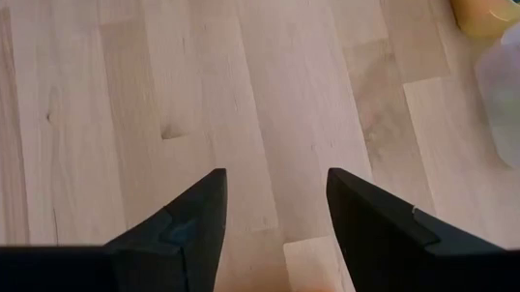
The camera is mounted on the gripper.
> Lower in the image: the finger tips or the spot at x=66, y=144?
the finger tips
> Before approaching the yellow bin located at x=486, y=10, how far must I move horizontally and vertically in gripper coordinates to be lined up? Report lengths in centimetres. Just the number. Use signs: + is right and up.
[18.7, 6.2]
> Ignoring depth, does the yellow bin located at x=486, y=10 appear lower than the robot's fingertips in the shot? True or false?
false
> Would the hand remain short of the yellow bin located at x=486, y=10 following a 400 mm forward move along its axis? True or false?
false
